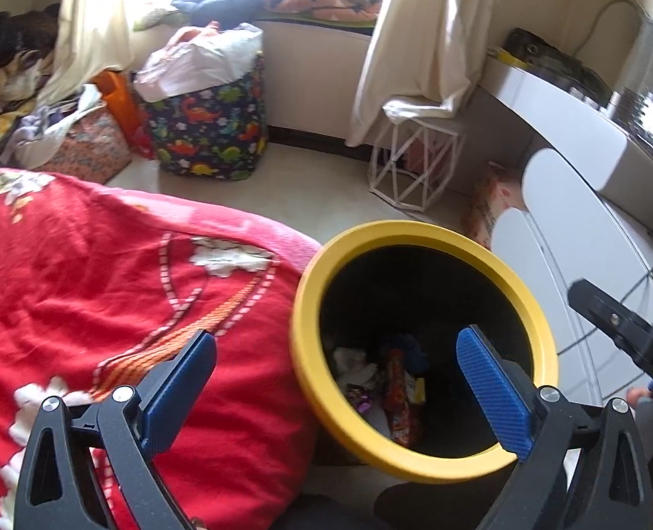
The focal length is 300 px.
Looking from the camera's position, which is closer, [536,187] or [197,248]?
[197,248]

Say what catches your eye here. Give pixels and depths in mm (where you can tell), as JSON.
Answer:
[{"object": "red flowered blanket", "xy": [94, 293], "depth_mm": 221}, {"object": "dinosaur-print basket", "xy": [208, 134], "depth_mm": 957}, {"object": "white wire stool", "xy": [414, 168]}]

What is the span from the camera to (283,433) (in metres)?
0.20

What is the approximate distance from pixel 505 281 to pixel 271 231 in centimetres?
28.0

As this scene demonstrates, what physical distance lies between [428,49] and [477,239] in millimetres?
780

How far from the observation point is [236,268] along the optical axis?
0.27 m

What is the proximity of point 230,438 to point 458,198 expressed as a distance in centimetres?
146.1

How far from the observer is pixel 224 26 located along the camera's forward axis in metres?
0.89

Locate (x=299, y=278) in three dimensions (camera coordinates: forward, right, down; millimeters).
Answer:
(296, -27, 13)

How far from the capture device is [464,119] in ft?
3.20

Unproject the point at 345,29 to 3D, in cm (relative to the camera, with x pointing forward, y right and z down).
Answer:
(96.2, 7.5, -100.0)

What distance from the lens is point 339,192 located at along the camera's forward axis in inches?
48.79

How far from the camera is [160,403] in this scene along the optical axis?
6.8 cm

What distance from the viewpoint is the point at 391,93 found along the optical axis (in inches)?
40.22

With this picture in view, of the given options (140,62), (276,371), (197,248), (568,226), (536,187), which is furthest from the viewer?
(140,62)

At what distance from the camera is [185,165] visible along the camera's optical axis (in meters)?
1.07

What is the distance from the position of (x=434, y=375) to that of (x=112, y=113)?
1.60 metres

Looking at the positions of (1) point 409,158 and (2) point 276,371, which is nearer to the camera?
(2) point 276,371
